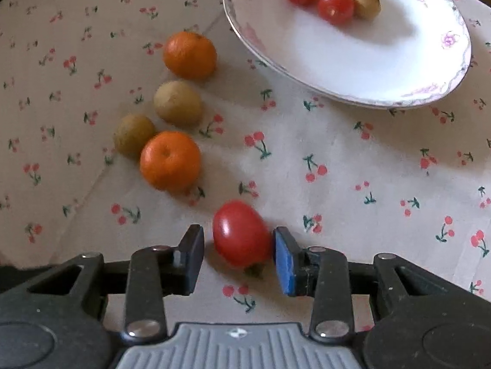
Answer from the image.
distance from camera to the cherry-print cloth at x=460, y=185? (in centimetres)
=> It's about 17.6 centimetres away.
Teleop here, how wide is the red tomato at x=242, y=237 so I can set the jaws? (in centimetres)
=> About 2.5 centimetres.
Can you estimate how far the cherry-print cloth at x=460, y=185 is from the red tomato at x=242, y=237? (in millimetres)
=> Close to 153 millimetres.
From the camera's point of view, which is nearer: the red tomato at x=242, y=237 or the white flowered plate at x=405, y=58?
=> The red tomato is the nearer one.
